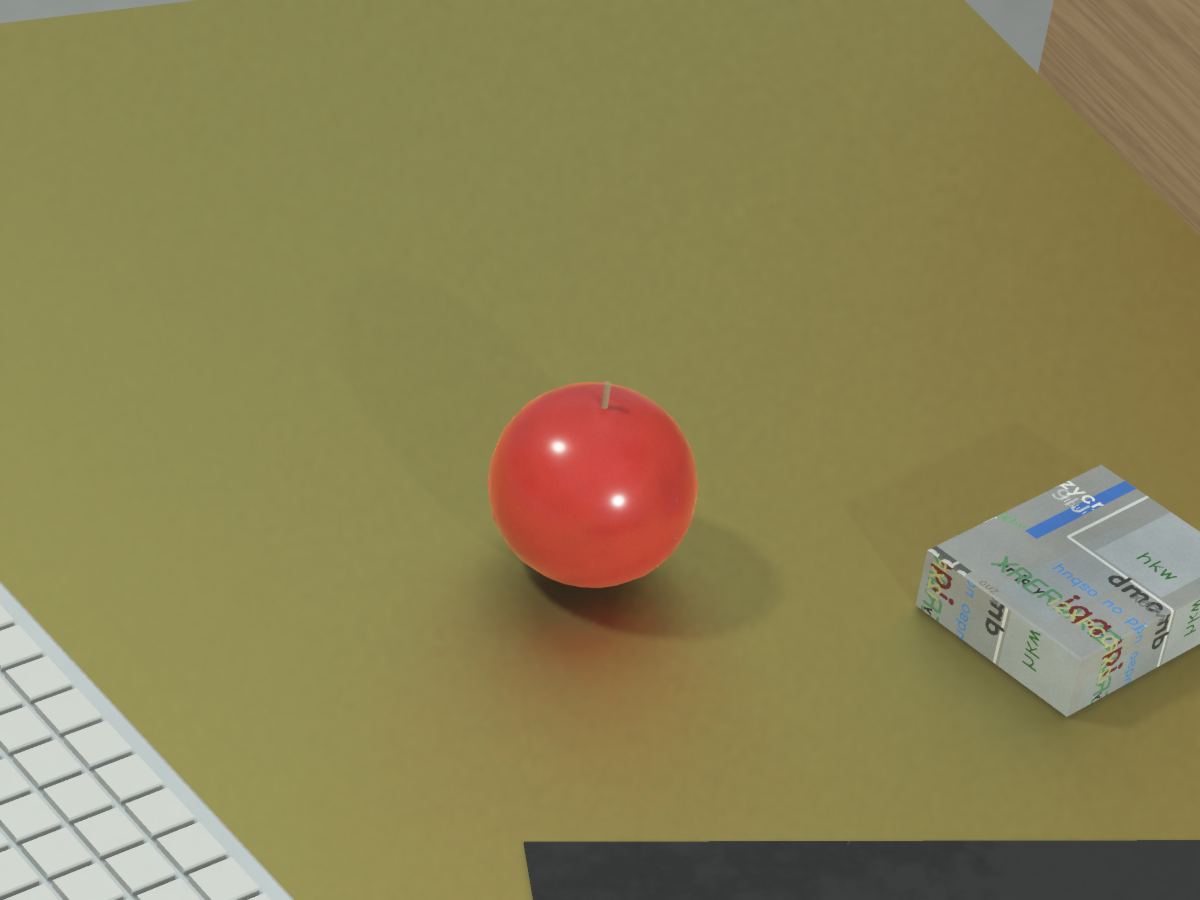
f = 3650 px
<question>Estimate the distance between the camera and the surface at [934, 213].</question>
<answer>Seen from the camera, the surface at [934, 213] lies at a depth of 155 centimeters.</answer>
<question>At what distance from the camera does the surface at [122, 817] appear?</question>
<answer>From the viewpoint of this photo, the surface at [122, 817] is 117 centimeters away.</answer>
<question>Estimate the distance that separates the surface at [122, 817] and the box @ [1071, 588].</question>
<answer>Measured in 3D, the distance from the surface at [122, 817] to the box @ [1071, 588] is 36 centimeters.</answer>
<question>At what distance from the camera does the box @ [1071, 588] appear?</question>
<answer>The distance between the camera and the box @ [1071, 588] comes out to 131 centimeters.</answer>
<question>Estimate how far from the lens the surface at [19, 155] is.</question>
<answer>In this image, the depth of the surface at [19, 155] is roughly 151 centimeters.</answer>
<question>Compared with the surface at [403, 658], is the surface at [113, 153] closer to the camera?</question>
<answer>No.</answer>
